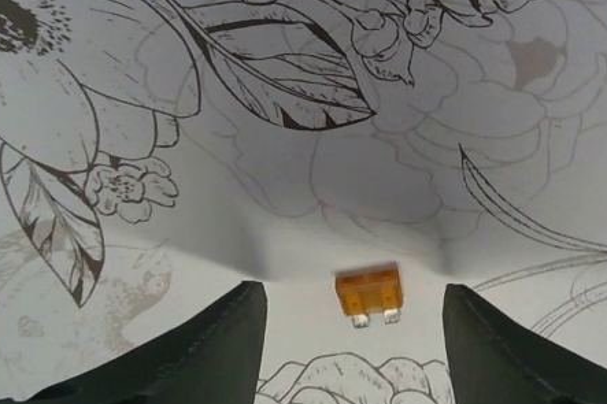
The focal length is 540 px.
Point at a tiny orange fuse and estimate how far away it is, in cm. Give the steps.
Position in the image: (367, 292)
Opposite edges: (340, 301), (402, 292)
Size in the image = sqrt((402 - 340)**2 + (301 - 292)**2) = 63 px
Real size ~ 1.9 cm
Distance = focal length * real size / size in the image = 540 * 1.9 / 63 = 16.3 cm
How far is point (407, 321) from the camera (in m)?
0.169
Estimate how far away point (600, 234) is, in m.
0.155
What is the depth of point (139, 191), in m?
0.145
